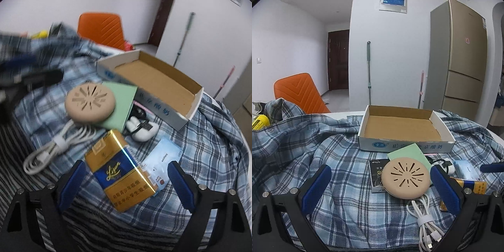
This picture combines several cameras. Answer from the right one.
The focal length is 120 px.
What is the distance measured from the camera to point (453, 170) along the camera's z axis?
18.9cm

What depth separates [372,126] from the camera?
1.207 feet

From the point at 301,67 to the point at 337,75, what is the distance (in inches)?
66.66

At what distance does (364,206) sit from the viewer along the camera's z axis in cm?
15.6

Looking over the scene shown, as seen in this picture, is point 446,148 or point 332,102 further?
point 332,102

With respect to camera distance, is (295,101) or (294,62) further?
(294,62)

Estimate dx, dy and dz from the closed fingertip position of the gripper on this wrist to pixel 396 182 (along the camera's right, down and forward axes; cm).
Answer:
(2.4, 4.4, 3.4)

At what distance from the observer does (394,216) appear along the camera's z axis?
0.455 ft

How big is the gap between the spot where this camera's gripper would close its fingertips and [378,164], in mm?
93

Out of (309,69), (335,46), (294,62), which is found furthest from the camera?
(335,46)

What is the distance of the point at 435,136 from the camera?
0.336 metres

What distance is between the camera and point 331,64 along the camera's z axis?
337.9 cm

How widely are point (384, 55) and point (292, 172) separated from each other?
1.370 meters

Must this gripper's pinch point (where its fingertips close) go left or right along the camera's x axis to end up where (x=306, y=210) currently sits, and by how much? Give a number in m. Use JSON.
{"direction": "left", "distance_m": 0.052}

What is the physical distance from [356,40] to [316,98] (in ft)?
2.730

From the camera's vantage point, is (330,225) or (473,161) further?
(473,161)

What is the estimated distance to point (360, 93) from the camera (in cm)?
139.7

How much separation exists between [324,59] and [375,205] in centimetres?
408.8

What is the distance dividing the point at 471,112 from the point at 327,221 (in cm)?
146.6

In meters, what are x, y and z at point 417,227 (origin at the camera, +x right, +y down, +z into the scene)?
(0.056, 0.147, 0.118)

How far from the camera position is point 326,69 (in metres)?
3.418

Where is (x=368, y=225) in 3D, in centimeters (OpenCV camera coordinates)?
(-1.4, 13.9, 12.5)

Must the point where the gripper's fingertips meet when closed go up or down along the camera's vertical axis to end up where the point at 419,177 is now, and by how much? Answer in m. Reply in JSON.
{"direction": "down", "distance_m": 0.043}

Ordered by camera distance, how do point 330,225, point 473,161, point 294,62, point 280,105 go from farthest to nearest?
point 294,62 → point 473,161 → point 280,105 → point 330,225

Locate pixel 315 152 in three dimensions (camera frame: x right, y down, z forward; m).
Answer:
(-0.139, 0.057, 0.230)

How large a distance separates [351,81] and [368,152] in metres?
1.235

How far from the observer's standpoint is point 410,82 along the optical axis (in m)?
1.352
